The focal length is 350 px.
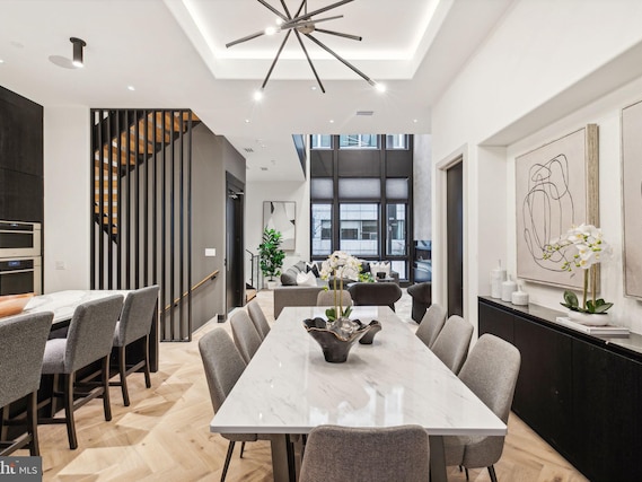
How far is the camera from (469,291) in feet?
10.5

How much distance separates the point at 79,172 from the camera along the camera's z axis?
4369mm

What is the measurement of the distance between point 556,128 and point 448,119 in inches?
54.1

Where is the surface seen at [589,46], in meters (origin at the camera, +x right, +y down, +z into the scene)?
(1.36, -0.98, 1.76)

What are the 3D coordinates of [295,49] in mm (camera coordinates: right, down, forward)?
(-243, -1814, 3318)

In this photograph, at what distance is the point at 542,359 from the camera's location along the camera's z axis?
2173mm

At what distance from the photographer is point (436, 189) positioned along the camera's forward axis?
414 centimetres

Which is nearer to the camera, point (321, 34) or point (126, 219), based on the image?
point (321, 34)

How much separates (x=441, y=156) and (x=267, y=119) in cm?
228

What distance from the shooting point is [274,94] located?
149 inches

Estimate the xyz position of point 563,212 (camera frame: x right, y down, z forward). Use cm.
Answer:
(159, -18, 228)

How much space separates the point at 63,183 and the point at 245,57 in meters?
2.81

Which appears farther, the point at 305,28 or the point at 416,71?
the point at 416,71

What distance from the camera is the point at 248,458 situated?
210 centimetres

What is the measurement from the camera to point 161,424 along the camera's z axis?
2.56 metres

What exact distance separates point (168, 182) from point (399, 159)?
6.65 metres

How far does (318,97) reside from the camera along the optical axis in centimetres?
386

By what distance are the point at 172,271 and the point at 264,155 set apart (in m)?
3.08

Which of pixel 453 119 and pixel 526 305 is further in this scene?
pixel 453 119

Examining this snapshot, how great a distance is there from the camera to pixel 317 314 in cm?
282

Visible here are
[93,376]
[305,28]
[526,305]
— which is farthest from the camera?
[93,376]

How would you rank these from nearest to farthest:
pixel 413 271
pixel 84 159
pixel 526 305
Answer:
pixel 526 305 < pixel 84 159 < pixel 413 271

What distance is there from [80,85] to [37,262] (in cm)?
213
